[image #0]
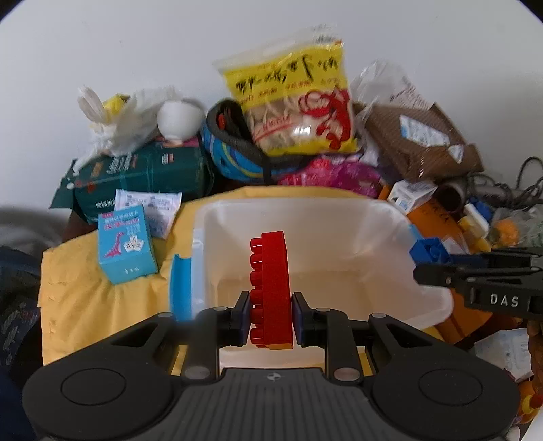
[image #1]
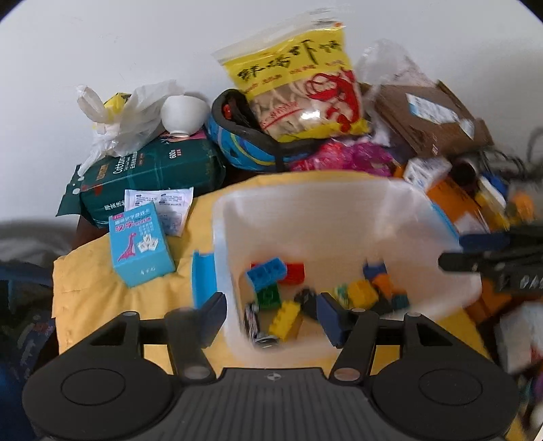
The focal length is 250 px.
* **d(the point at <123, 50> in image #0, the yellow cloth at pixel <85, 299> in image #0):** 48.8 centimeters
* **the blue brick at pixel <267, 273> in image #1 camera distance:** 32.0 centimeters
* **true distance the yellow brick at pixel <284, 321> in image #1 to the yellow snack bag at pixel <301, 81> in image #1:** 41.5 centimeters
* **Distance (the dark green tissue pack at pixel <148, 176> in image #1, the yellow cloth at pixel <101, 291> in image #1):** 20.6 centimeters
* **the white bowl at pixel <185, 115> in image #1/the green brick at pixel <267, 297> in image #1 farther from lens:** the white bowl
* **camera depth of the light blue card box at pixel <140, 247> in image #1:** 31.0 centimeters
